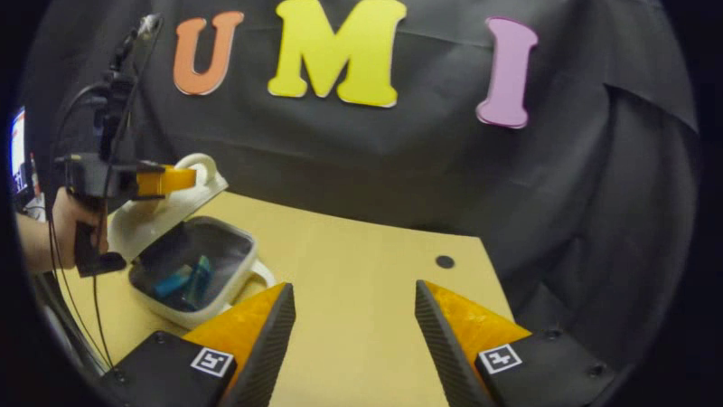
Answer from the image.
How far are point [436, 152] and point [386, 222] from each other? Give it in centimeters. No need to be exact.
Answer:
Looks like 28 centimeters.
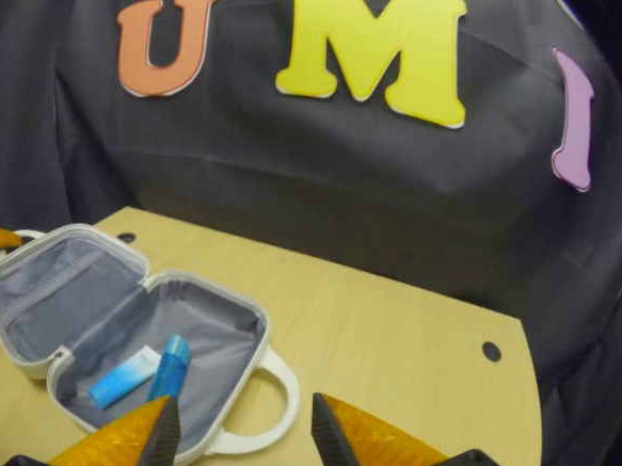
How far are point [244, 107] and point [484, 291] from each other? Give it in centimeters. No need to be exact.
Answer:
Looks like 66 centimeters.
